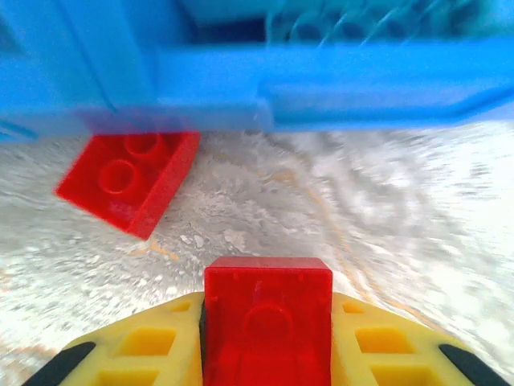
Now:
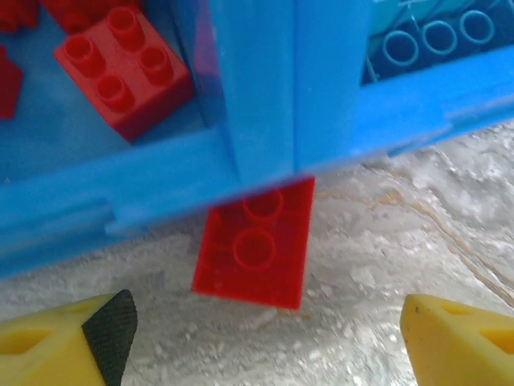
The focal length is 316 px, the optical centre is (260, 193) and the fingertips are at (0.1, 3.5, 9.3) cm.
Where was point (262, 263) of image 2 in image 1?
[120, 190]
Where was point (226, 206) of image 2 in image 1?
[111, 136]
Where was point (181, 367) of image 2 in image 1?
[59, 265]
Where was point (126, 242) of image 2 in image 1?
[41, 149]
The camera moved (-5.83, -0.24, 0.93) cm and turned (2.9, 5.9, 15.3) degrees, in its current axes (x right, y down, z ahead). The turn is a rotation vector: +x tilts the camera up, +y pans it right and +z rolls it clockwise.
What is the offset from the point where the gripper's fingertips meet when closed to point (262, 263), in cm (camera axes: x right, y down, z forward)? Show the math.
Match in image 1: (120, 190)
Lens distortion: small
Corrected for the turn = (120, 190) rotated by (-2.9, -5.9, -15.3) degrees = (85, 250)
Shift in x = 85 - 262 = -177 px
Pixels from centre = 85 - 260 = -175 px
Depth = (focal length * move right - pixels from centre * move ahead) / shift = (316 * (-5.83) - (-175) * 0.93) / (-177) = (-1842.28 - (-162.75)) / (-177) = -1679.53 / (-177) = 9.5 cm
Right of the camera = (x - centre x) * depth / focal length = (262 - 260) * 9.5 / 316 = 0.1 cm
Down from the camera = (y - centre y) * depth / focal length = (263 - 193) * 9.5 / 316 = 2.1 cm
From the fingertips = (right, down, depth) - fingertips = (0.1, 2.1, 9.5) - (0.1, 3.5, 9.3) = (0.0, -1.4, 0.2) cm
Between the fingers? maybe
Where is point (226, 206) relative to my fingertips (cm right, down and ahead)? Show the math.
Match in image 1: (111, 136)
Lens distortion: small
Corrected for the turn = (111, 136) rotated by (-2.9, -5.9, -15.3) degrees = (62, 197)
Shift in x = 62 - 226 = -164 px
Pixels from centre = 62 - 260 = -198 px
Depth = (focal length * move right - pixels from centre * move ahead) / shift = (316 * (-5.83) - (-198) * 0.93) / (-164) = (-1842.28 - (-184.14)) / (-164) = -1658.14 / (-164) = 10.1 cm
Right of the camera = (x - centre x) * depth / focal length = (226 - 260) * 10.1 / 316 = -1.1 cm
Down from the camera = (y - centre y) * depth / focal length = (206 - 193) * 10.1 / 316 = 0.4 cm
From the fingertips = (right, down, depth) - fingertips = (-1.1, 0.4, 10.1) - (0.1, 3.5, 9.3) = (-1.2, -3.1, 0.8) cm
Between the fingers? no
